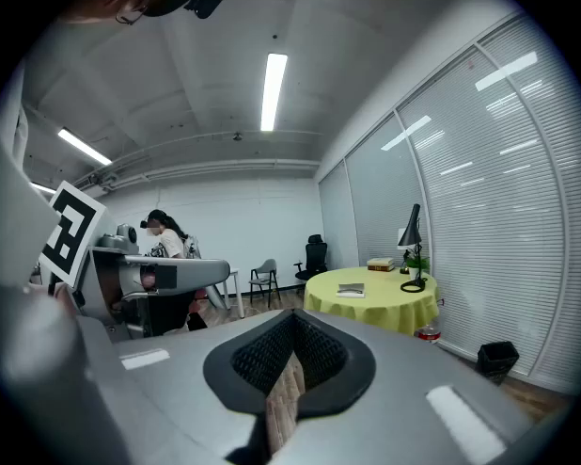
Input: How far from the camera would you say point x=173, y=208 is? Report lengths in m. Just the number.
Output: 2.739
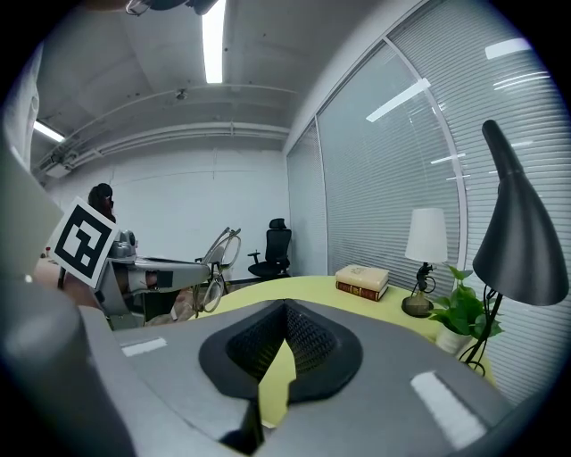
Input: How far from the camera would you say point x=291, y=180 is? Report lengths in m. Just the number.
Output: 2.237
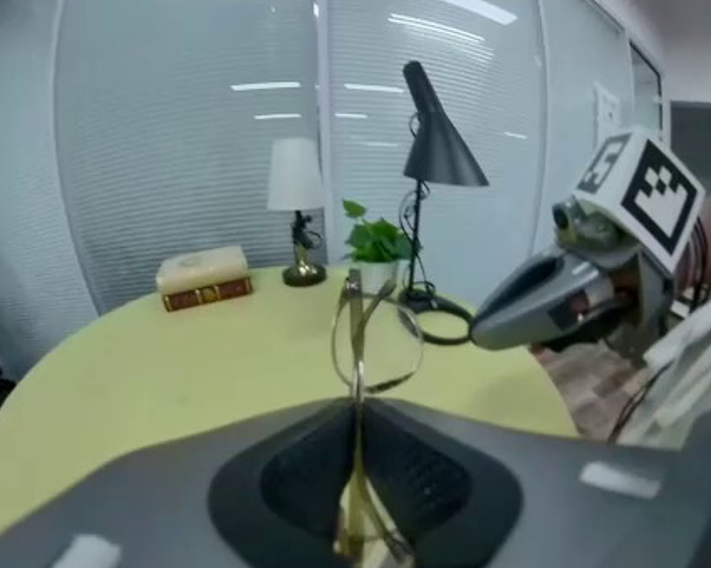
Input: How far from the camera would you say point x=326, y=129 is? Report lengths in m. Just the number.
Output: 0.783
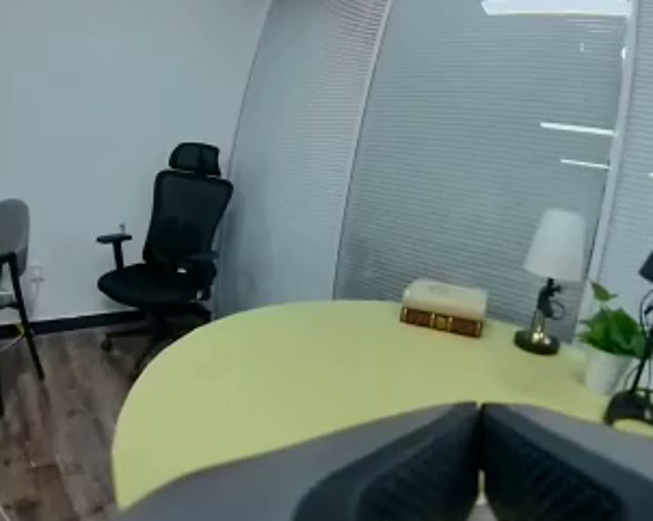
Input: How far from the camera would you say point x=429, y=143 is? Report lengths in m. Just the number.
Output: 1.199
